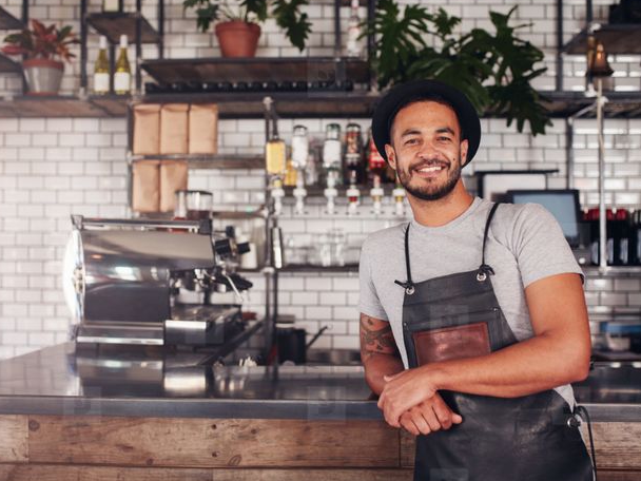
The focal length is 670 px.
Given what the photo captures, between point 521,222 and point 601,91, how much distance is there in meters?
2.87

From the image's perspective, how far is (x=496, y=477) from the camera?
1.50 metres

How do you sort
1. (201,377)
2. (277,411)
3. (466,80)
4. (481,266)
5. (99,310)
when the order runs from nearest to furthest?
(481,266), (277,411), (201,377), (99,310), (466,80)

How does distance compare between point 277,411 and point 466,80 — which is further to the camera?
point 466,80

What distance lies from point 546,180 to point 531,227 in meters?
2.92

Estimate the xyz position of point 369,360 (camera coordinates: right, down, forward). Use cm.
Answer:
(13, 33, 182)

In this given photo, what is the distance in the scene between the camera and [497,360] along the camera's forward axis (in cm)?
142

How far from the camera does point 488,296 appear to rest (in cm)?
153

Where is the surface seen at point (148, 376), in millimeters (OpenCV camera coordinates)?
(-587, 461, 2284)

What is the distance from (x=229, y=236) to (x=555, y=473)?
7.21 ft

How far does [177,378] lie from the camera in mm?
2228

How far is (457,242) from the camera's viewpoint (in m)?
1.63

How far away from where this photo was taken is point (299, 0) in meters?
4.19

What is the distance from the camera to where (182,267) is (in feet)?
9.39

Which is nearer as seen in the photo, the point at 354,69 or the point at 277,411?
the point at 277,411

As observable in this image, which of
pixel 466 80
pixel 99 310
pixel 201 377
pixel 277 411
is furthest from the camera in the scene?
pixel 466 80

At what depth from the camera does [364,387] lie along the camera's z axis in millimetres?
2027

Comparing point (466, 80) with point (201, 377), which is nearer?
point (201, 377)

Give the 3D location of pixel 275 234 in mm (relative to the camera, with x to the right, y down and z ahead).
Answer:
(-281, -36, 4202)

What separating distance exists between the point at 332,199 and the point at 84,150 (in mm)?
1903

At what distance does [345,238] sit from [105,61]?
1983 mm

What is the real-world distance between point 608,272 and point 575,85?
1343mm

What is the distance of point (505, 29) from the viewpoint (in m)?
3.86
